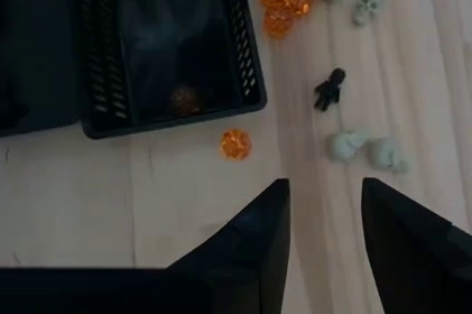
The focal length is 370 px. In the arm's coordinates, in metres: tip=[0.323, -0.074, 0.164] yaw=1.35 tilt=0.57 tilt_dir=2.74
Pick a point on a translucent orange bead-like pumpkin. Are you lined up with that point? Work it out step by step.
Translucent orange bead-like pumpkin: pixel (234, 139)
Spot straight below the gripper: (277, 201)
Error right in the image ≈ -0.034 m
Error up in the image ≈ 0.045 m
Image right, in the arm's axes = (cos(yaw), sin(yaw)) = (cos(1.35), sin(1.35)) = (0.219, 0.976)
Image up, in the arm's axes = (-sin(yaw), cos(yaw)) = (-0.976, 0.219)
Move = error right · image right + error up · image up = -0.034 · (0.219, 0.976) + 0.045 · (-0.976, 0.219) = (-0.051, -0.023) m
Target = tip + move = (0.323, -0.074) + (-0.051, -0.023) = (0.272, -0.097) m
Length of the move = √((-0.051)² + (-0.023)²) = 0.056 m
Lined up (within 0.02 m)? 0.056 ≥ 0.02, so no
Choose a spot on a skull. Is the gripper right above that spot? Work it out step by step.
Skull: pixel (371, 0)
Spot straight below the gripper: (277, 201)
Error right in the image ≈ 0.072 m
Error up in the image ≈ 0.158 m
Image right, in the arm's axes = (cos(yaw), sin(yaw)) = (cos(1.35), sin(1.35)) = (0.219, 0.976)
Image up, in the arm's axes = (-sin(yaw), cos(yaw)) = (-0.976, 0.219)
Move = error right · image right + error up · image up = 0.072 · (0.219, 0.976) + 0.158 · (-0.976, 0.219) = (-0.138, 0.105) m
Target = tip + move = (0.323, -0.074) + (-0.138, 0.105) = (0.185, 0.031) m
Length of the move = √((-0.138)² + 0.105²) = 0.173 m
Lined up (within 0.02 m)? 0.173 ≥ 0.02, so no
